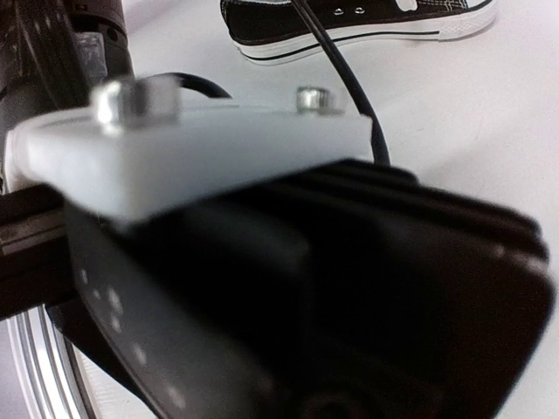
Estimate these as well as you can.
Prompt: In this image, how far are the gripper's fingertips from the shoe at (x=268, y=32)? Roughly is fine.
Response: ~22 centimeters.

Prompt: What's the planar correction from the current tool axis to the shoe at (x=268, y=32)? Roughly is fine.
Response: 1 centimeter to the left, 12 centimeters up.

